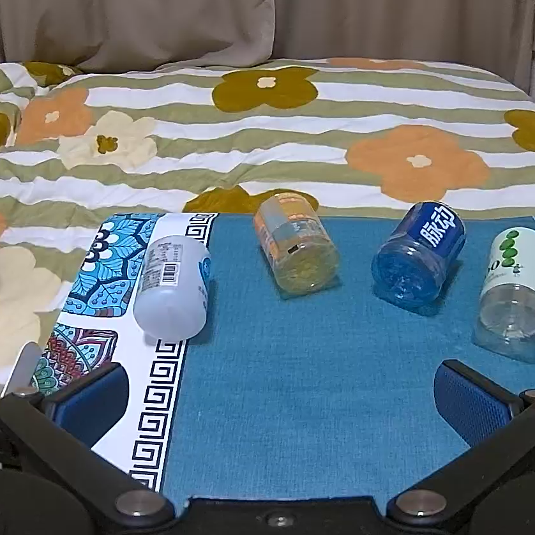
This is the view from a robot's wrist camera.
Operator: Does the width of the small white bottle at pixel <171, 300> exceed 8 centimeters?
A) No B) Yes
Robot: A
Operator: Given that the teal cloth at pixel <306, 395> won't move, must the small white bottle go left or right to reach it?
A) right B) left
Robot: A
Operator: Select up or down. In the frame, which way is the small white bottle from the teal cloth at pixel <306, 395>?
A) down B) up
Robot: B
